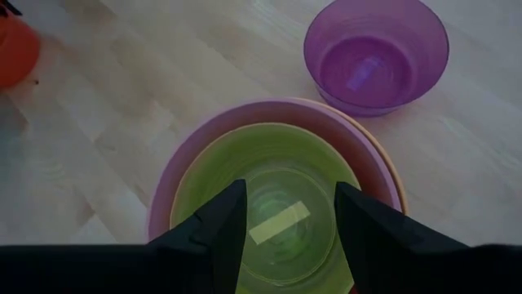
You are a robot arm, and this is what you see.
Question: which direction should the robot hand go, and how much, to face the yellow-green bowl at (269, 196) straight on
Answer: 0.5 cm left, then 4.3 cm down

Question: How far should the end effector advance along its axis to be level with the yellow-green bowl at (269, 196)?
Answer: 7.0 cm

